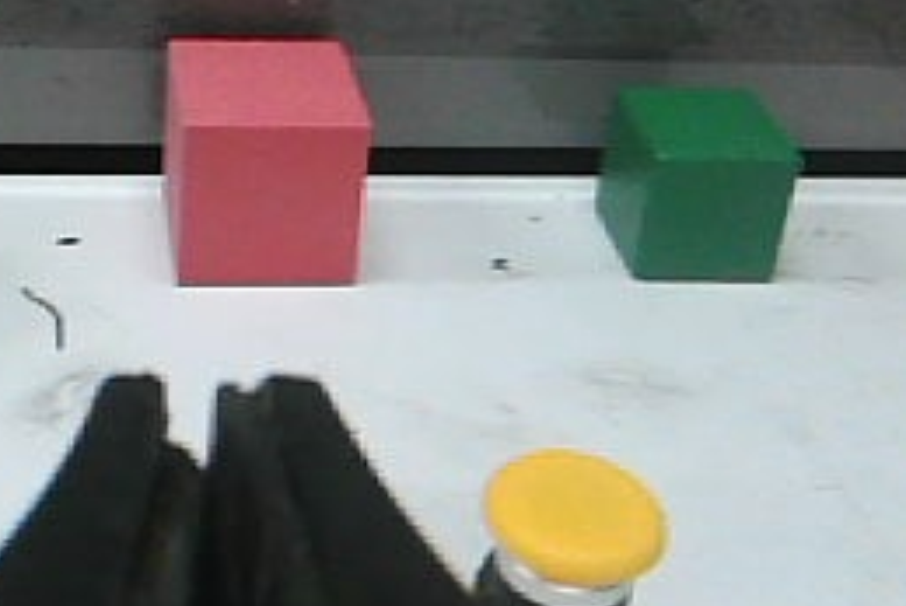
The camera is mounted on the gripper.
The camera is 298 millimetres above the tabletop.
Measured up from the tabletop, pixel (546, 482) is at 73 millimetres.
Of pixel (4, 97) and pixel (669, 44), pixel (669, 44) is higher.
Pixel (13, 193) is 0 millimetres above the tabletop.
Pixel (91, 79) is 38 millimetres above the tabletop.
